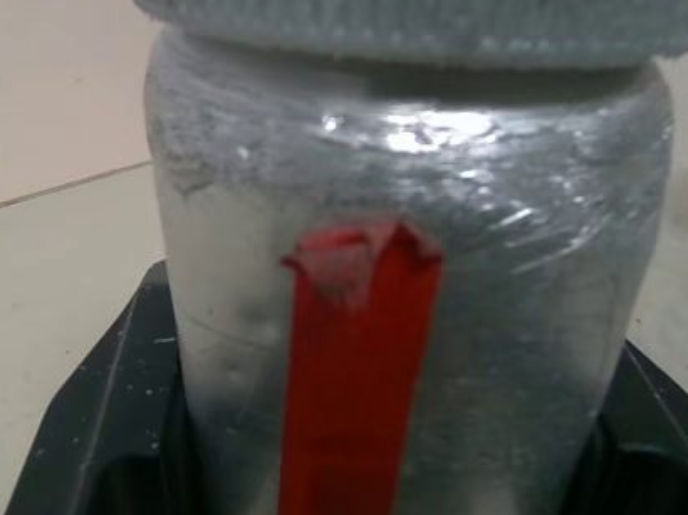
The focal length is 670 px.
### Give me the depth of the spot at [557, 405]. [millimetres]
about 59 mm

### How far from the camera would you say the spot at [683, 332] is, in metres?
about 0.183 m

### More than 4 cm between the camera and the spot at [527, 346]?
yes

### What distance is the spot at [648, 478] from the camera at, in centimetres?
about 6.4 cm

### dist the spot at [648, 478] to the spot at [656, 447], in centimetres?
about 0.3 cm

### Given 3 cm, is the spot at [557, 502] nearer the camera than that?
no

